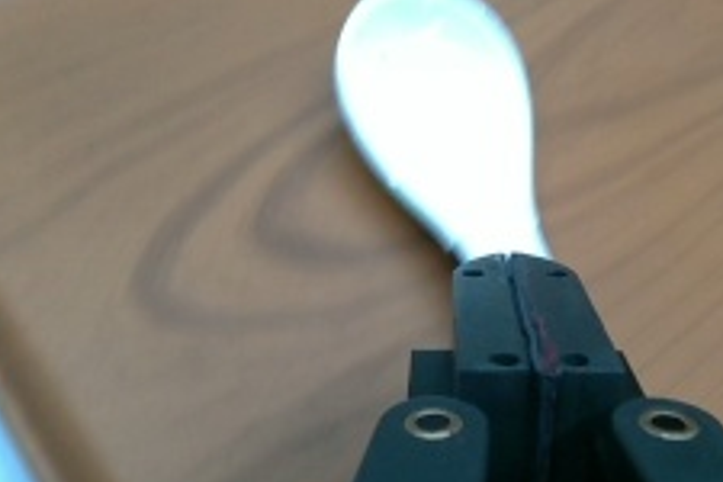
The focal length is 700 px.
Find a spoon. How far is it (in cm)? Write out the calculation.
Location: (432, 85)
Endpoints: (353, 129), (532, 109)
Apparent size = √((532 − 353)² + (129 − 109)²) = 180 px
Real size ≈ 4.3 cm
Depth = focal length × real size ÷ apparent size = 700 × 4.3 ÷ 180 = 16.7 cm
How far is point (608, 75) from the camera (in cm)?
19.3
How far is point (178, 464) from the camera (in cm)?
11.9
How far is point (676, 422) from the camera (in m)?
0.073
